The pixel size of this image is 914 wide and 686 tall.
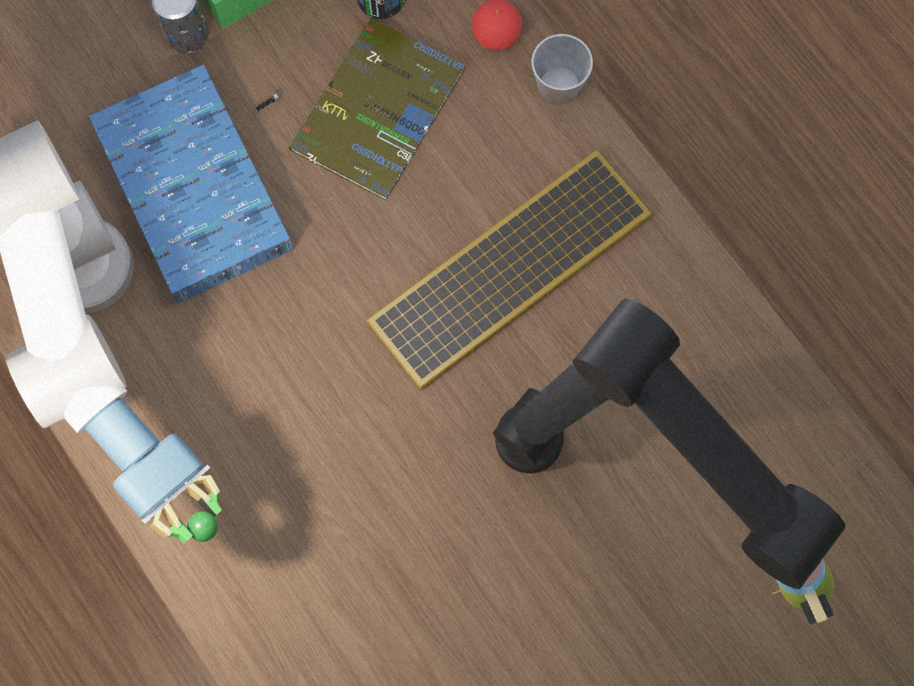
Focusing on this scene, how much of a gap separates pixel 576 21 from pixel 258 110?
3.650ft

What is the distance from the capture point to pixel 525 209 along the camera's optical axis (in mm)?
2328

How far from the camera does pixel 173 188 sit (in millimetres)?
2305

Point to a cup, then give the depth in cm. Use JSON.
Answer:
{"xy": [561, 67], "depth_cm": 240.2}

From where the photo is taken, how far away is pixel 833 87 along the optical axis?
3250 mm

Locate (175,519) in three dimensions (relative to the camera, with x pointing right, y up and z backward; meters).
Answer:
(-0.360, -0.226, -2.008)

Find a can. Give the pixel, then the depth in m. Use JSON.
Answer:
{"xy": [182, 24], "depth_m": 2.325}

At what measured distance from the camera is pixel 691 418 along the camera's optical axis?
155.1 centimetres

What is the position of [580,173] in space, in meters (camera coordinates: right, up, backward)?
(0.185, 0.253, -2.345)

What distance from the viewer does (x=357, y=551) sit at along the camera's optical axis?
221.2 centimetres

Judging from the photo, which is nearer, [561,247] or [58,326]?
[58,326]

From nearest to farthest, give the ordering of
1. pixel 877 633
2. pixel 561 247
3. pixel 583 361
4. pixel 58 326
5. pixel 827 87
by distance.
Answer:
pixel 583 361
pixel 58 326
pixel 877 633
pixel 561 247
pixel 827 87

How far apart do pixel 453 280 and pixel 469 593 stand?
0.46m

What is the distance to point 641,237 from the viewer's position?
233.3 centimetres

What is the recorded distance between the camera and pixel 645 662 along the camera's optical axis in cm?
216.8

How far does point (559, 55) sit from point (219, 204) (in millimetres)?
560

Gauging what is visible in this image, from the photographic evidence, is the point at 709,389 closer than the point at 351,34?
Yes

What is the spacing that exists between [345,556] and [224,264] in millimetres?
455

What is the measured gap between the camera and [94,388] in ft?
6.54
